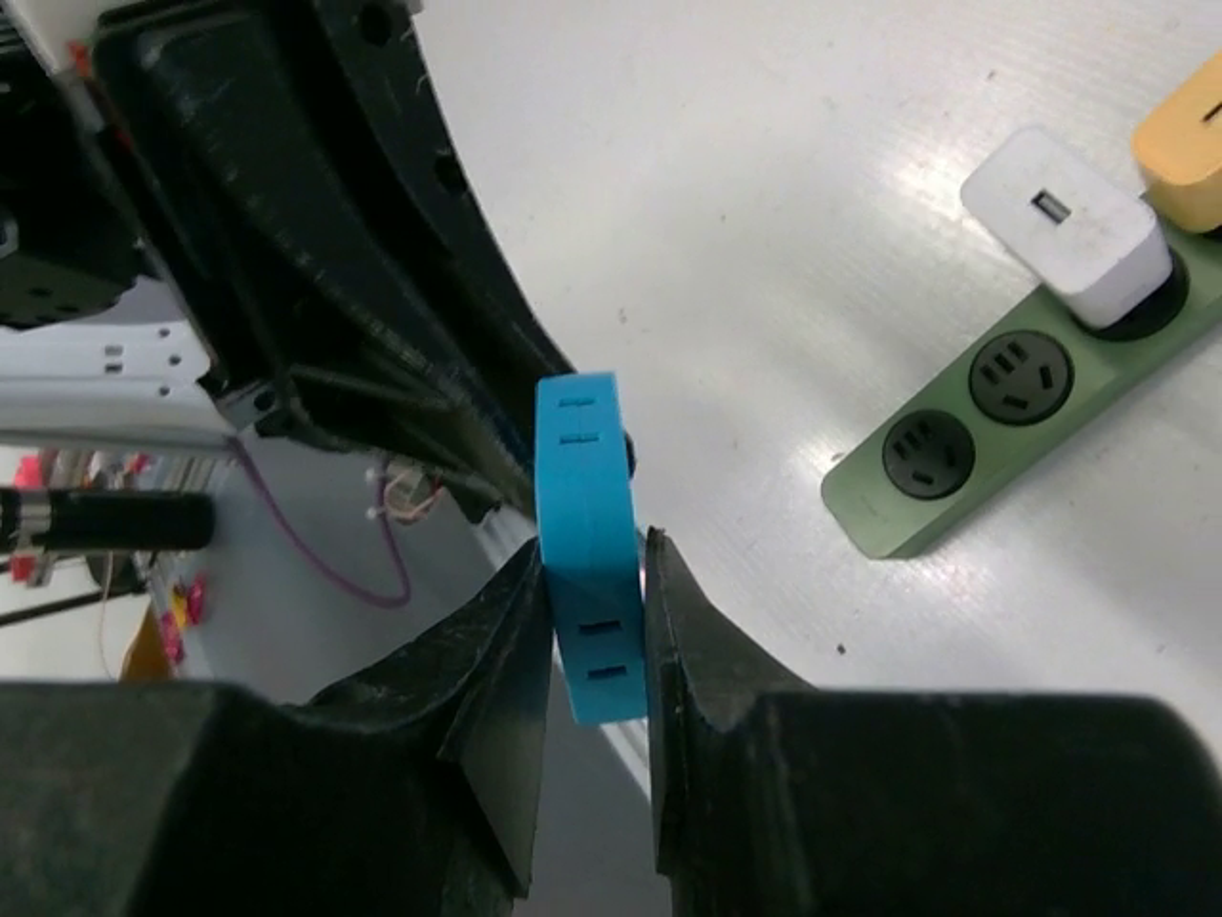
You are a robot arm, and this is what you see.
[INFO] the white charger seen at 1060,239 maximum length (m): 0.07
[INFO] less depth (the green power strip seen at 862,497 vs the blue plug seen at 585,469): blue plug
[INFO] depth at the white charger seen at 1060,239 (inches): 9
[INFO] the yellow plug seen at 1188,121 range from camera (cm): 22
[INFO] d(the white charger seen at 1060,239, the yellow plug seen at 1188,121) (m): 0.05
